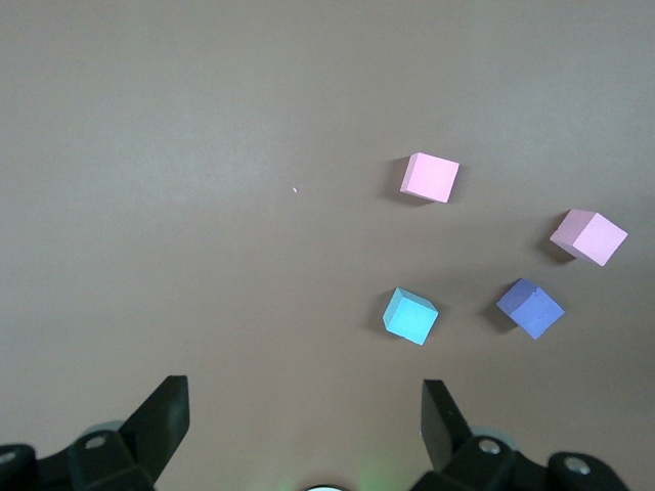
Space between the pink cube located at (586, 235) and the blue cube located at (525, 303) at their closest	6.7 centimeters
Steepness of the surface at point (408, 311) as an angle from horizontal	1 deg
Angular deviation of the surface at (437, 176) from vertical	88 deg
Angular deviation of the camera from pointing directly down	9 deg
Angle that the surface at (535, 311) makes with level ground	1 deg
